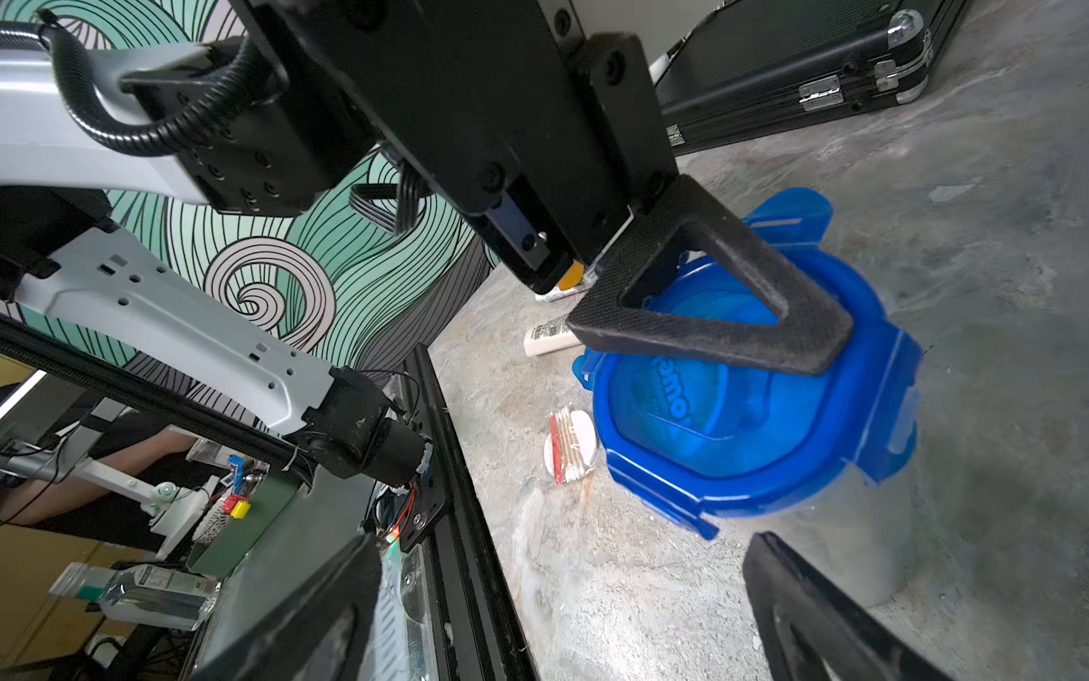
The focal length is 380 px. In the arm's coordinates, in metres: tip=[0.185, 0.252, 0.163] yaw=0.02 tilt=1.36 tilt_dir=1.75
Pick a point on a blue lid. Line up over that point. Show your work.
Blue lid: at (724, 441)
Spot straight below the gripper: (762, 674)
Error right in the image ≈ 0.043 m, after correcting for the viewing angle (in raw pixels, the point is left of the landing spot)
Error up in the image ≈ 0.026 m
Image right, in the arm's axes = (cos(yaw), sin(yaw)) = (cos(0.02), sin(0.02)) = (1.000, 0.020)
Image up, in the arm's axes = (-sin(yaw), cos(yaw)) = (-0.020, 1.000)
Move = error right · image right + error up · image up = 0.043 · (1.000, 0.020) + 0.026 · (-0.020, 1.000) = (0.042, 0.027) m
New position = tip + move = (0.185, 0.252) + (0.042, 0.027) = (0.227, 0.279) m
Distance to move = √(0.042² + 0.027²) = 0.050 m
Lined up already (within 0.02 m)? 0.050 ≥ 0.02, so no
